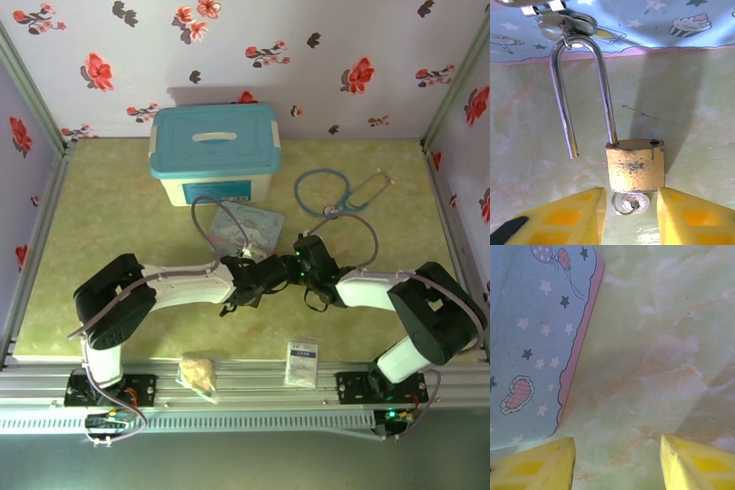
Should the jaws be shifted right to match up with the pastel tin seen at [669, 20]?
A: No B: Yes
B
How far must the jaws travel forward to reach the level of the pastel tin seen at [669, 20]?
0.021 m.
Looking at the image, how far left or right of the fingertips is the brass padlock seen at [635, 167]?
Right: 0.002 m.
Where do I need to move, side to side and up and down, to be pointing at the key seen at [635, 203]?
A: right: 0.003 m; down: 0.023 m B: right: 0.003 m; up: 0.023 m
A
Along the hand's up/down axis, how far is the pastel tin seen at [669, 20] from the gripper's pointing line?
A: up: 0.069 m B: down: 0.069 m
A
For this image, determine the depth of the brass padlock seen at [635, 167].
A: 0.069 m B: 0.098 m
B
